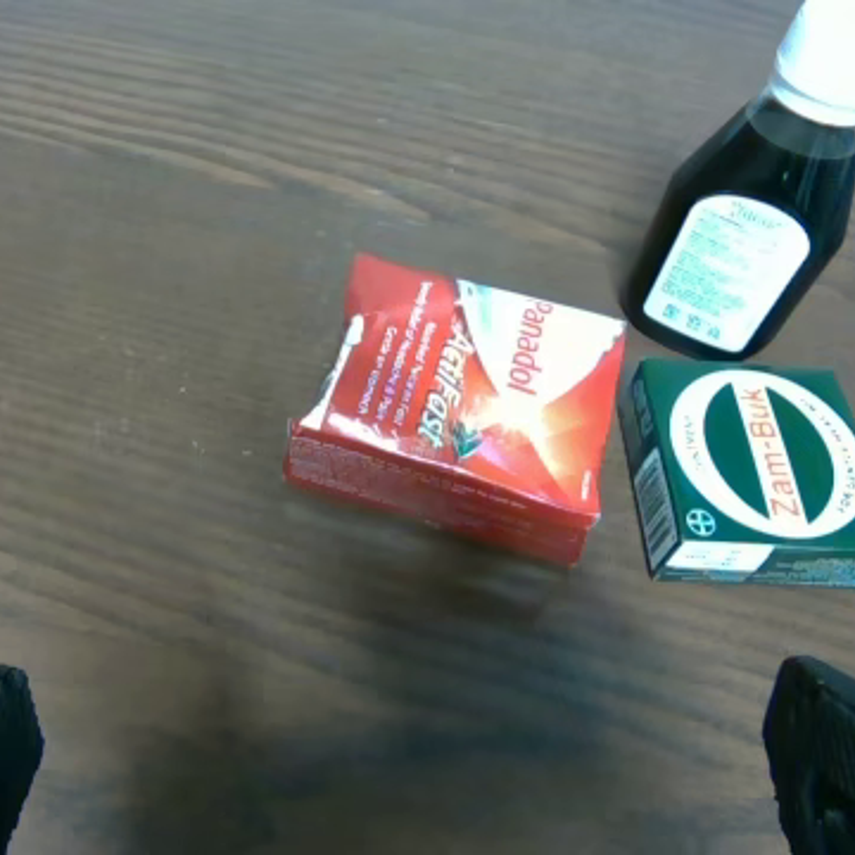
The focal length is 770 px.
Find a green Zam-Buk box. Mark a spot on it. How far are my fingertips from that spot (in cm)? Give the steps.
Where the fingertips would meet: pixel (375, 701), depth: about 9.5 cm
Green Zam-Buk box: pixel (761, 488), depth: about 21.1 cm
Forward = object depth - fingertip depth = 21.1 - 9.5 = 11.6 cm
Right of the fingertips: about 10.5 cm
Down from the fingertips: about -1.7 cm
Straight-line distance = sqrt(forward^2 + right^2 + down^2) = sqrt(11.6^2 + 10.5^2 + (-1.7)^2) = 15.7 cm
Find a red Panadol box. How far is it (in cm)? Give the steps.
Location: (454, 428)
Opposite edges: (336, 366), (602, 446)
Apparent span = sqrt((602 - 336)^2 + (446 - 366)^2) = 278 px
Physical span: about 7.6 cm
Distance = focal length * physical span / apparent span = 770 * 7.6 / 278 = 21.1 cm
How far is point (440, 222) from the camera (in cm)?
29.8
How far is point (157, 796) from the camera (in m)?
0.179
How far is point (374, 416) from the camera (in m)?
0.206
